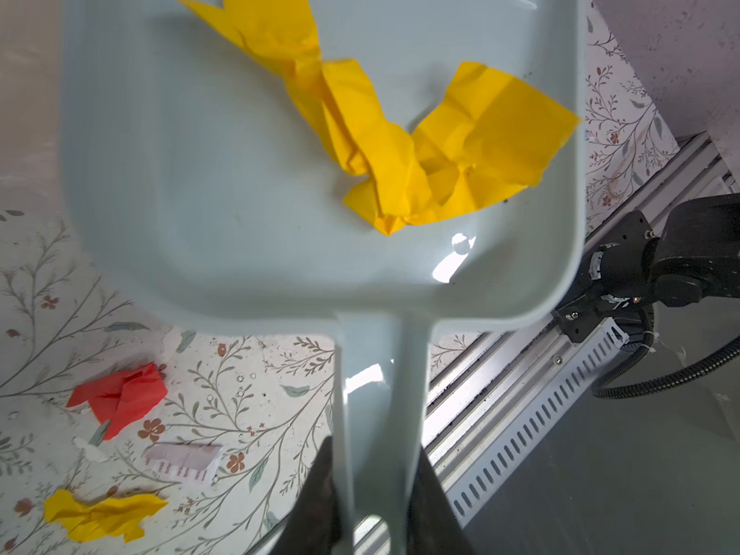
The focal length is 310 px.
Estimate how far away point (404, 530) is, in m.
0.072
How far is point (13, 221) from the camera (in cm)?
26.8
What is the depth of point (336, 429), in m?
0.073
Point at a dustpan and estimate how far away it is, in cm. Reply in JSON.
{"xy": [206, 188], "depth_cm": 9.3}
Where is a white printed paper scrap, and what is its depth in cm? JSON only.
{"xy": [181, 463], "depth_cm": 27.2}
